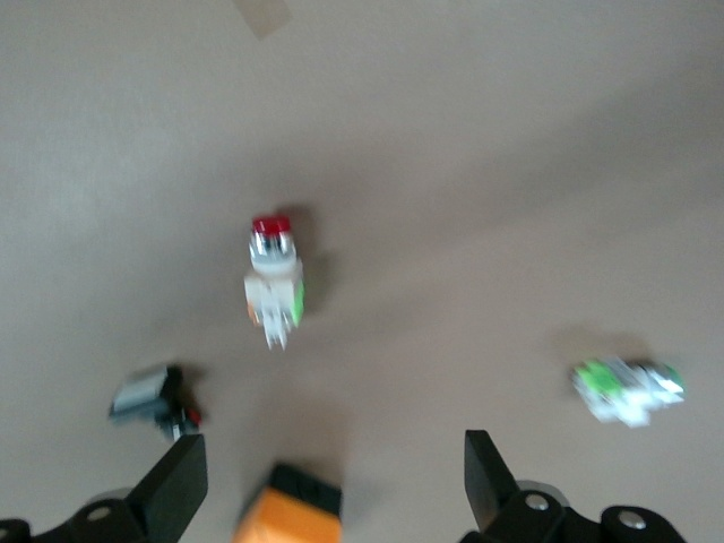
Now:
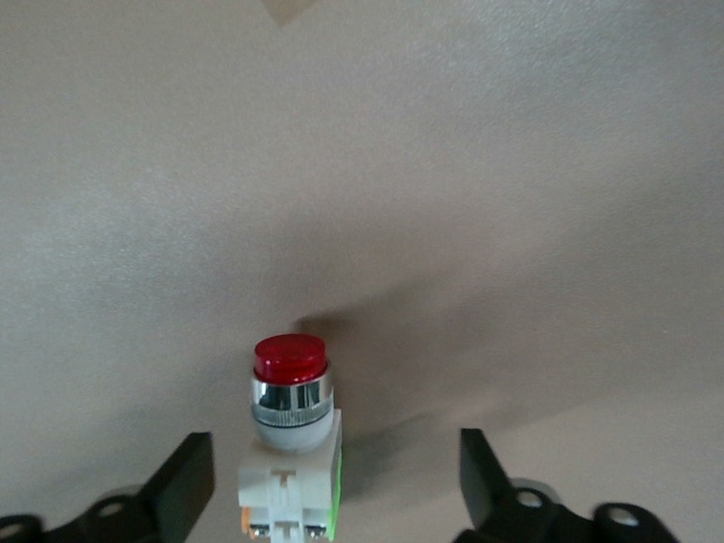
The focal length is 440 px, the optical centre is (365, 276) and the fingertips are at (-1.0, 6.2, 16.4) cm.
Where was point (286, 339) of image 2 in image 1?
[267, 216]
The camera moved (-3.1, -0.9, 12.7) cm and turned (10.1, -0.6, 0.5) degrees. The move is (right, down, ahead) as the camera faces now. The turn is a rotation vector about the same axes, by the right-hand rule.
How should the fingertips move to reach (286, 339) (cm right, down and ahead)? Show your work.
Same point in image 1: (267, 216)
Lens distortion: small
Without the rotation = (267, 216) rotated by (-10.1, 0.6, -0.5) degrees = (272, 295)
Disparity in y = 295 - 339 = -44 px
Pixels from centre = 295 - 276 = 19 px
Depth = (focal length × move down - pixels from centre × move ahead) / disparity = (440 × (-0.9) - 19 × 12.7) / (-44) = (-396 - 241.3) / (-44) = -637.3 / (-44) = 14.5 cm
Right of the camera = (x - centre x) × depth / focal length = (286 - 365) × 14.5 / 440 = -2.6 cm
Down from the camera = (y - centre y) × depth / focal length = (339 - 276) × 14.5 / 440 = 2.1 cm
From the fingertips = (right, down, depth) - fingertips = (-2.6, 2.1, 14.5) - (-1.0, 6.2, 16.4) = (-1.6, -4.1, -1.9) cm
Is that point where the fingertips would close? no
